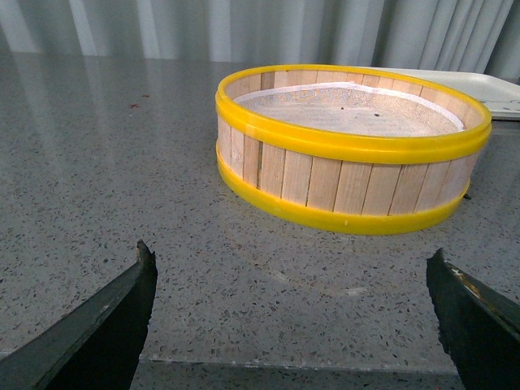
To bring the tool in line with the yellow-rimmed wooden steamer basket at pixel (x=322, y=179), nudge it right.
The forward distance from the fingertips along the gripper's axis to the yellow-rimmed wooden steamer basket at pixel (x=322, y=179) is 101 mm.
